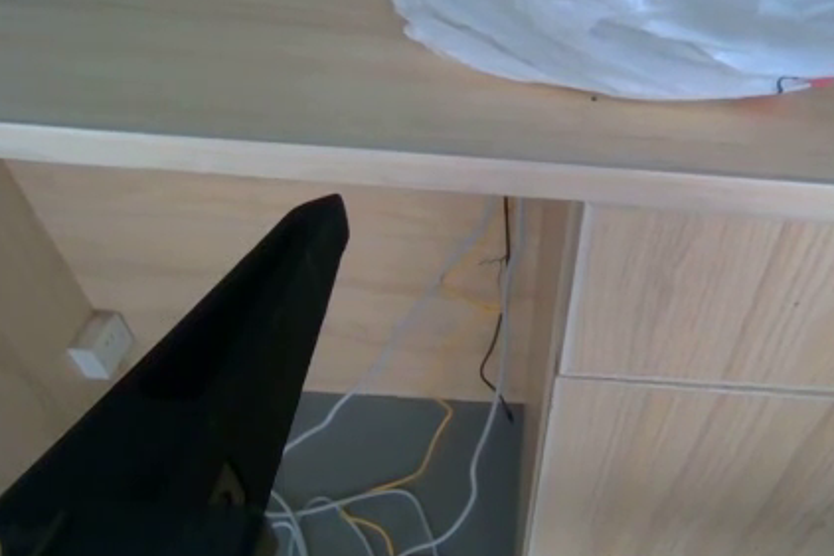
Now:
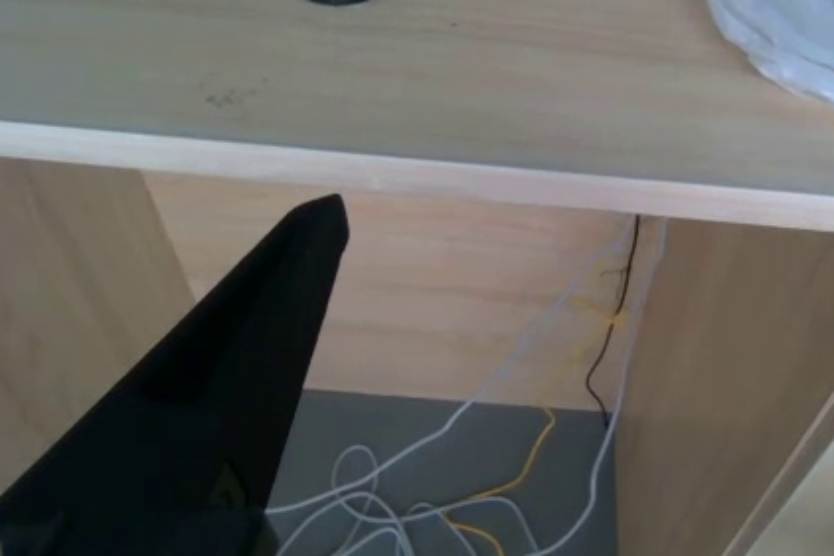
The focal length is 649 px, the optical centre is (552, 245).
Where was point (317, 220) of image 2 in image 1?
on the gripper
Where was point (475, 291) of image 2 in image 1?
[358, 282]
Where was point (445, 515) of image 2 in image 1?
[343, 508]
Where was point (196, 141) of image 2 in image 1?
out of view
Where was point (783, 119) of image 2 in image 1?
[407, 81]
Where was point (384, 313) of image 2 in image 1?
hidden
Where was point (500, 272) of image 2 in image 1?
[380, 262]
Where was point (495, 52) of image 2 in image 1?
[148, 22]
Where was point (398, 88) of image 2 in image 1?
[14, 55]
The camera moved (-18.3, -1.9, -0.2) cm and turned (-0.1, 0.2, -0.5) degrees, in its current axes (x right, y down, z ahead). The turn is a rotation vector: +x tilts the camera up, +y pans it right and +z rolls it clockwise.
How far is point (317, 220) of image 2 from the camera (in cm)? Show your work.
Same point in image 1: it moves with the camera, so can't triangulate
Estimated depth ≈ 11.5 cm
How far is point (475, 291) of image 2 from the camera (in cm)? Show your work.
Same point in image 1: (358, 282)
Lens distortion: small
With the camera's turn undone = (358, 282) rotated by (0.1, -0.2, 0.5) degrees = (355, 279)
Disparity in x = 355 − 475 = -120 px
Pixels from centre = 355 − 552 = -197 px
Depth = (focal length × move right − pixels from centre × move ahead) / disparity = (649 × (-18.3) − (-197) × (-0.2)) / (-120) = (-11876.7 − 39.4) / (-120) = -11916.1 / (-120) = 99.3 cm
